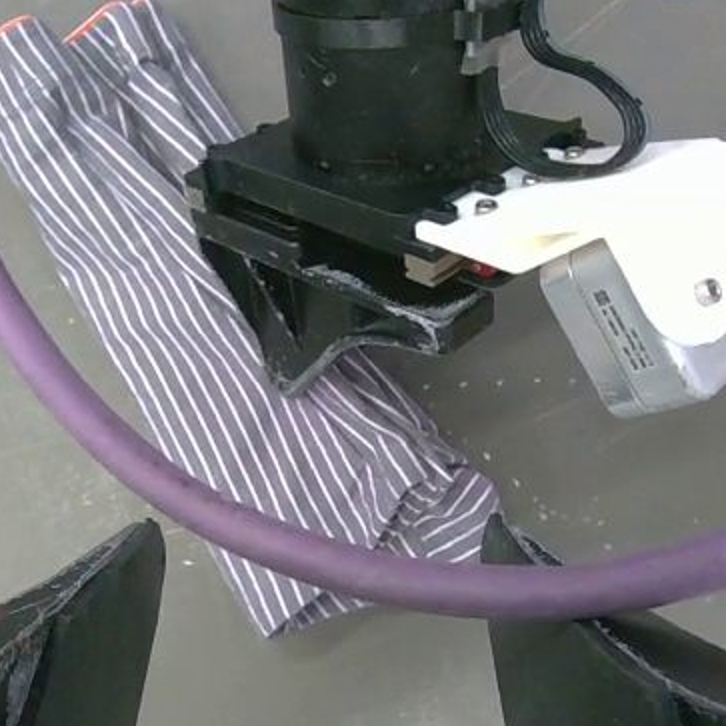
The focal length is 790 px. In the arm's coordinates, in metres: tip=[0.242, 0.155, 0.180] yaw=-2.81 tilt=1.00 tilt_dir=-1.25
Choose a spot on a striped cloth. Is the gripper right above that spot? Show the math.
Striped cloth: at (95, 119)
Where the gripper would land: (322, 542)
Offset right in the picture ≈ -0.089 m
Offset up in the picture ≈ 0.163 m
Picture right, in the arm's axes = (cos(yaw), sin(yaw)) = (cos(-2.81), sin(-2.81)) = (-0.946, -0.326)
Picture up, in the arm's axes = (-sin(yaw), cos(yaw)) = (0.326, -0.946)
Move = offset right · picture right + offset up · picture up = -0.089 · (-0.946, -0.326) + 0.163 · (0.326, -0.946) = (0.137, -0.125) m
New position = tip + move = (0.242, 0.155) + (0.137, -0.125) = (0.379, 0.030) m
Distance to move = √(0.137² + (-0.125)²) = 0.185 m
Lined up (within 0.02 m)? 0.185 ≥ 0.02, so no
